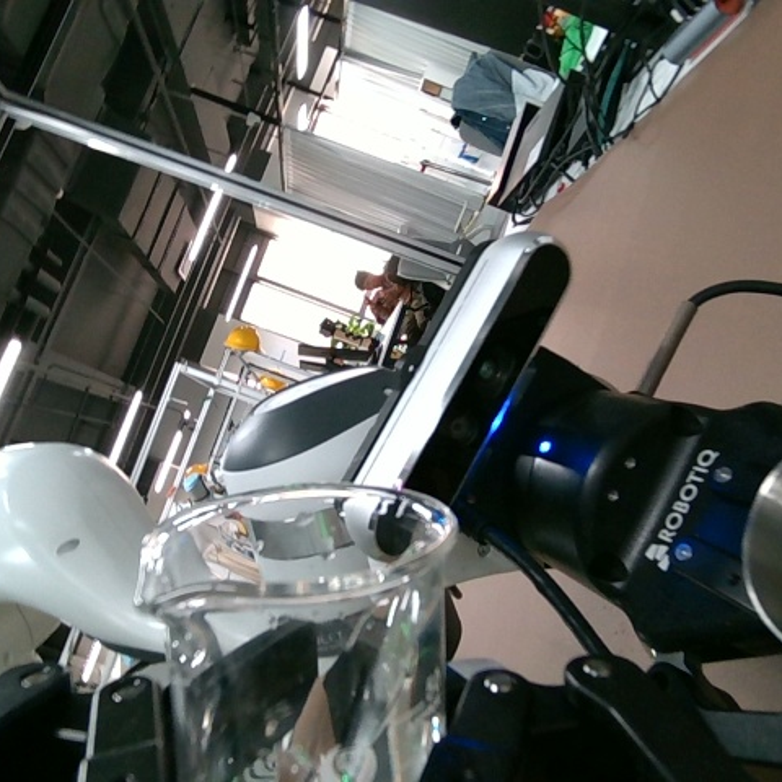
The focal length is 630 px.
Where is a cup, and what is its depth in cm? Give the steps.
Pixel: (298, 598)
Endpoints: (168, 633), (443, 633)
Span in the image = 443 - 168 = 275 px
Real span ≈ 4.6 cm
Depth = focal length * real span / span in the image = 630 * 4.6 / 275 = 10.5 cm
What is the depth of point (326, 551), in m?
0.142
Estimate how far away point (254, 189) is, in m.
1.401
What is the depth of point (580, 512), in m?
0.214
